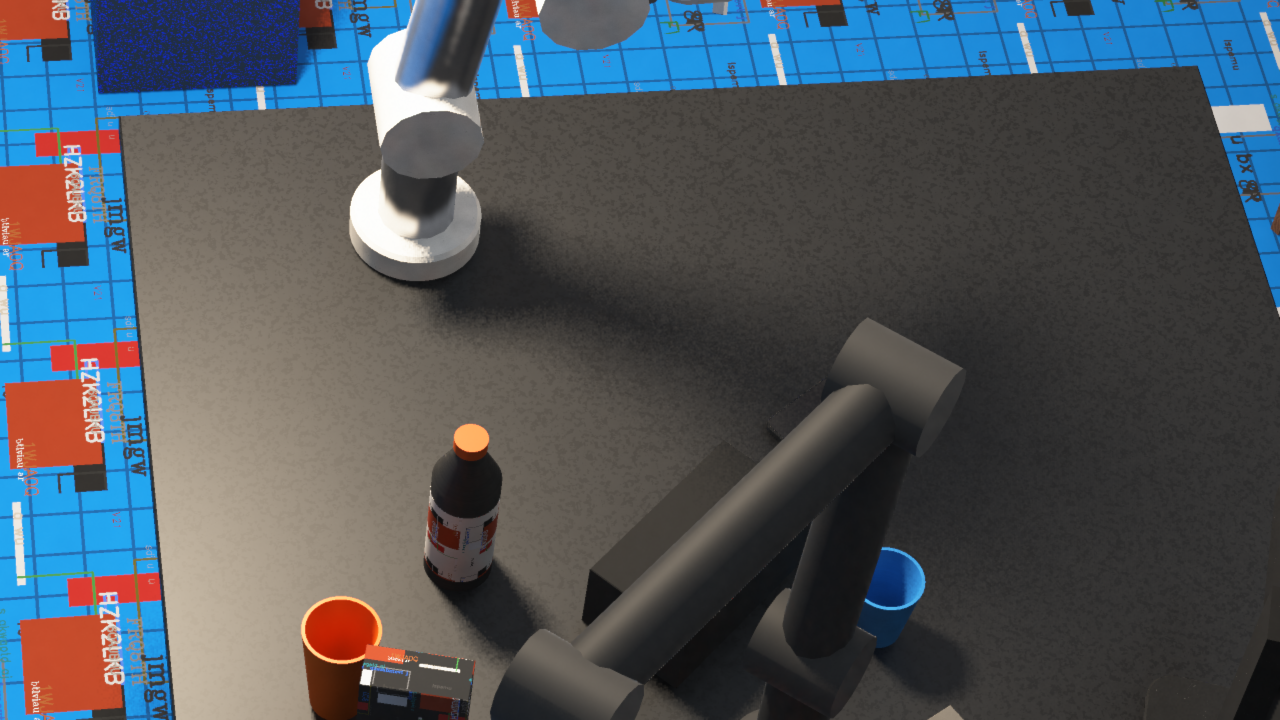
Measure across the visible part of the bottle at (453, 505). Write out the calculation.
Actual size ≈ 6.0 cm
Opposite edges: (429, 503), (498, 511)
Size in pixels = √((498 − 429)² + (511 − 503)²) = 69 px
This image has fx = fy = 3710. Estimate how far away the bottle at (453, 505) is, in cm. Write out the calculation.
Depth = focal length × actual size / size in pixels = 3710 × 6.0 / 69 = 322.6 cm
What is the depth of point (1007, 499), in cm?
345.1
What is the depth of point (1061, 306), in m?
3.60
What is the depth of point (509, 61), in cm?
487.7
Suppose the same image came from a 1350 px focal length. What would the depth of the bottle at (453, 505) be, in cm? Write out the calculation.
Depth = focal length × actual size / size in pixels = 1350 × 6.0 / 69 = 117.4 cm
